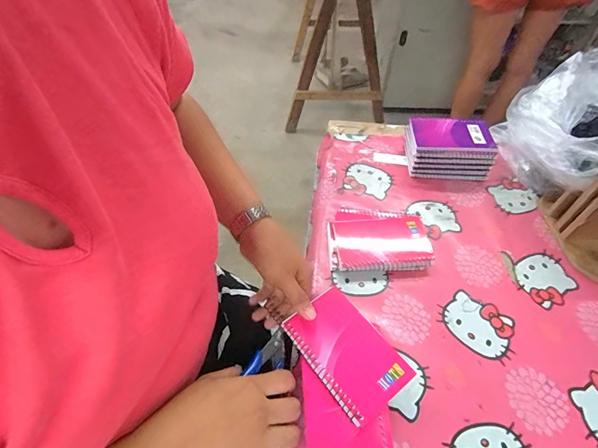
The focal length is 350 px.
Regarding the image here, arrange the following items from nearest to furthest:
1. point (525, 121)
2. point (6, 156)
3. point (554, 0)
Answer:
point (6, 156) < point (525, 121) < point (554, 0)

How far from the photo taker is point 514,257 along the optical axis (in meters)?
0.501

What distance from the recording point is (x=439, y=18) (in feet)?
4.944

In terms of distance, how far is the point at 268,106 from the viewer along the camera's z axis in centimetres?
196.9

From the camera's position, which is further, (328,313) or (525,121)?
(525,121)

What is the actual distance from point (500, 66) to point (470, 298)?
1327 mm

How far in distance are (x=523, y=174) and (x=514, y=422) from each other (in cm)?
39.7

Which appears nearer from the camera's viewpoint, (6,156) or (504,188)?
(6,156)

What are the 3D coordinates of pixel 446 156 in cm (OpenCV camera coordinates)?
(24.4, -11.1, 57.5)

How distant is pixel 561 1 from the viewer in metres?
1.133

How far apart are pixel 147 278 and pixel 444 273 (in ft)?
1.314

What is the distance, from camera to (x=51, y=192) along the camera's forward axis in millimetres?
190

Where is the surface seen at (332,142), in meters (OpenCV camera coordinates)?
(0.064, -0.155, 0.659)

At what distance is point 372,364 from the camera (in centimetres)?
37.4

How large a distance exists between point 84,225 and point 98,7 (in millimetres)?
133

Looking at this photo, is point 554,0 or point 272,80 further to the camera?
point 272,80

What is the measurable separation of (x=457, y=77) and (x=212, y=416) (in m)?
1.725

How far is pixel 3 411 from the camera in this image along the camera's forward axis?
16.3 cm

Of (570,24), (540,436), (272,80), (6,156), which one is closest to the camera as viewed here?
(6,156)

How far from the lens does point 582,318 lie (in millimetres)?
448

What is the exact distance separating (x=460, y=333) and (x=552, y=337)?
0.359ft

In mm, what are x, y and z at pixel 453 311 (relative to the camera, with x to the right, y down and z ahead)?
(204, 115, 457)

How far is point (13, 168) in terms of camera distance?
17.6 centimetres
